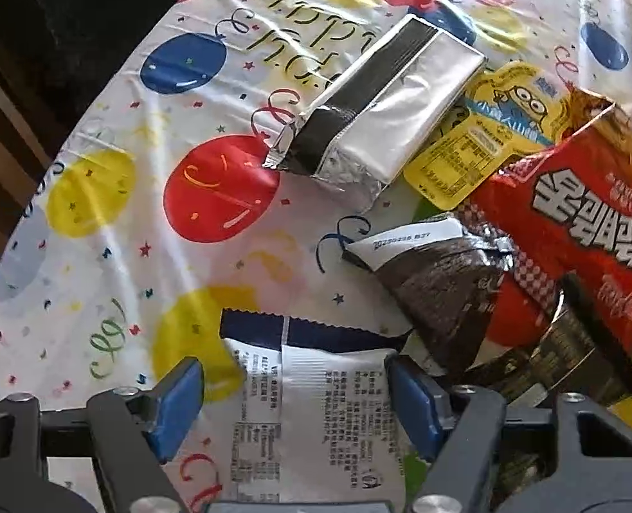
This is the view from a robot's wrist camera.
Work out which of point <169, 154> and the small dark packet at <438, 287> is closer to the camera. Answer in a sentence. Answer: Between point <169, 154> and the small dark packet at <438, 287>, the lens is nearest to the small dark packet at <438, 287>.
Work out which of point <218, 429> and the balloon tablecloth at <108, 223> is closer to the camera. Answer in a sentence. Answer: Between point <218, 429> and the balloon tablecloth at <108, 223>, the lens is nearest to point <218, 429>.
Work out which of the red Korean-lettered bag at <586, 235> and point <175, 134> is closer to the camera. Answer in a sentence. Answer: Between the red Korean-lettered bag at <586, 235> and point <175, 134>, the lens is nearest to the red Korean-lettered bag at <586, 235>.
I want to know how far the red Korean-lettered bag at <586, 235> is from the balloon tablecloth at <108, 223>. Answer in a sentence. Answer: The actual distance between the red Korean-lettered bag at <586, 235> and the balloon tablecloth at <108, 223> is close to 19.7 centimetres.
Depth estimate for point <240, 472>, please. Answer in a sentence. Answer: The camera sees point <240, 472> at a depth of 14.3 centimetres.
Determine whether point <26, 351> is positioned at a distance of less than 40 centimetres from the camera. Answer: Yes.
